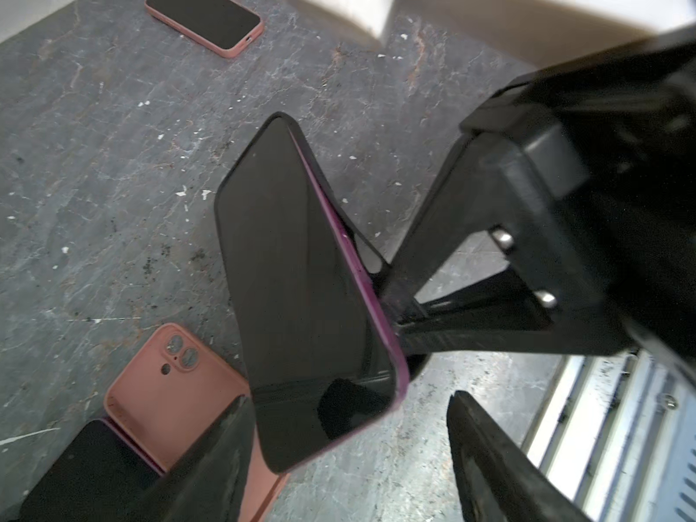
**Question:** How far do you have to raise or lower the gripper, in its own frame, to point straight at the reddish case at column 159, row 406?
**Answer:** 0.119 meters down

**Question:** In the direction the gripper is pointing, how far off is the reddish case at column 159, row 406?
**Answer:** 0.090 meters

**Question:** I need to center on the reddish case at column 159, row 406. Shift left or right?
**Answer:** Left

